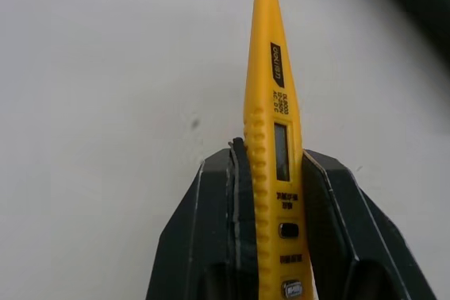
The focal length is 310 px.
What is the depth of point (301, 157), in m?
0.089
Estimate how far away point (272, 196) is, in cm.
8.1
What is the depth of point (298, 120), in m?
0.094
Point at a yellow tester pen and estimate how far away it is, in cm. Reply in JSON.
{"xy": [267, 80], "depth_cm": 9.6}
